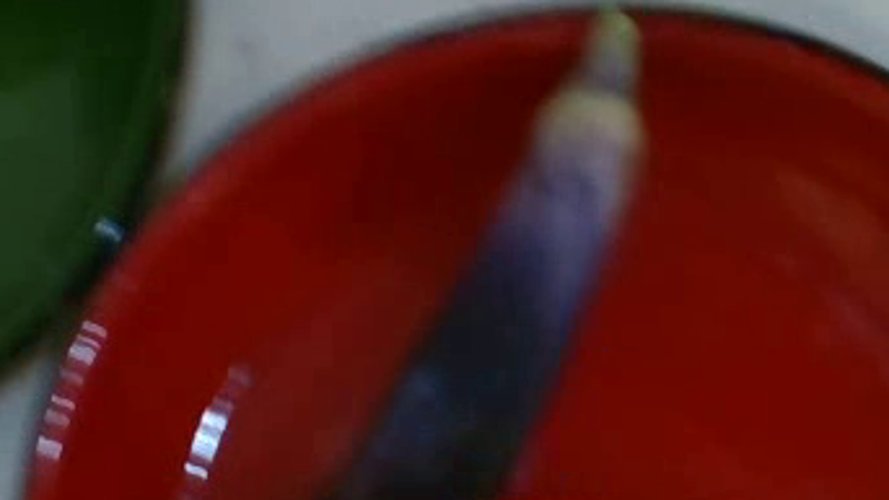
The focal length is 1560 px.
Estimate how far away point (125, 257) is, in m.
0.365
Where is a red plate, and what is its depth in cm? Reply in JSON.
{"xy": [835, 366], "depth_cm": 36.2}
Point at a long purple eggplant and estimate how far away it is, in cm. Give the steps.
Position in the image: (473, 389)
Edges: (396, 383), (516, 456)
Apparent size = √((516 − 396)² + (456 − 383)²) = 140 px
True size ≈ 3.0 cm
Distance = focal length × true size ÷ apparent size = 1560 × 3.0 ÷ 140 = 33.4 cm
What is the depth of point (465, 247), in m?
0.382
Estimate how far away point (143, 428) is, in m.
0.384
